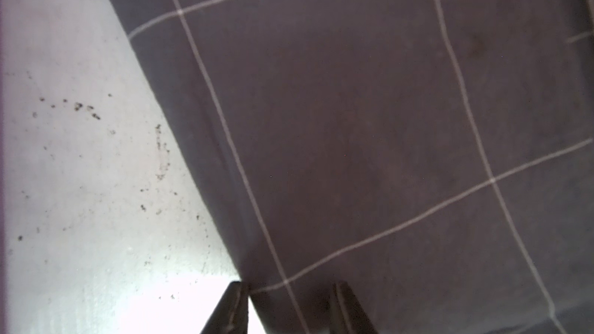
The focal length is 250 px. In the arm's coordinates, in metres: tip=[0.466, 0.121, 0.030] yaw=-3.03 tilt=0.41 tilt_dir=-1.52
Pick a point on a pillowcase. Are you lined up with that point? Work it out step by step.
Pillowcase: at (374, 104)
Going straight down, the gripper lands at: (298, 296)
Gap right in the picture: about 0.027 m
Gap up in the picture: about 0.067 m
Picture right, in the arm's axes = (cos(yaw), sin(yaw)) = (cos(-3.03), sin(-3.03)) = (-0.994, -0.111)
Picture up, in the arm's axes = (-sin(yaw), cos(yaw)) = (0.111, -0.994)
Move = gap right * picture right + gap up * picture up = 0.027 * (-0.994, -0.111) + 0.067 * (0.111, -0.994) = (-0.019, -0.070) m
Target = tip + move = (0.466, 0.121) + (-0.019, -0.070) = (0.447, 0.051) m
Distance to move = sqrt((-0.019)^2 + (-0.070)^2) = 0.073 m
Lined up (within 0.02 m)? 0.073 >= 0.02, so no
